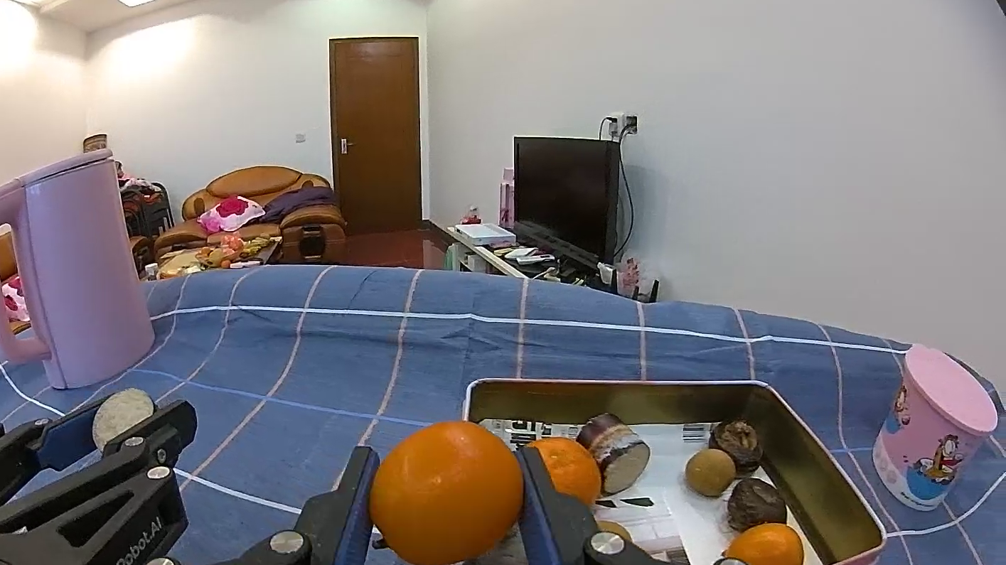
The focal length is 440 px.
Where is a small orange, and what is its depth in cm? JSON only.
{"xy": [446, 493], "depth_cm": 9.4}
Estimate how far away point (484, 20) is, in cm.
234.0
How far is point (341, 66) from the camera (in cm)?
351.3
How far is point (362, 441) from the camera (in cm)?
26.6
